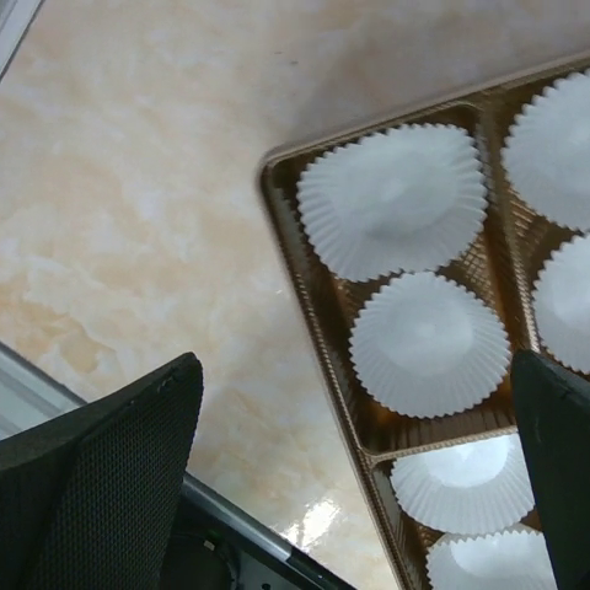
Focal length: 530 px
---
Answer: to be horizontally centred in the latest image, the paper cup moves left.
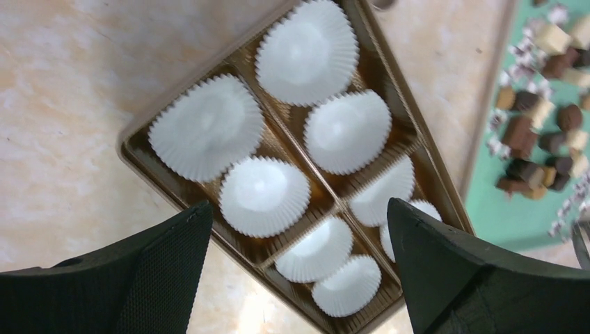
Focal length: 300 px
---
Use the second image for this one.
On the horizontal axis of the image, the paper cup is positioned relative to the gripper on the left.
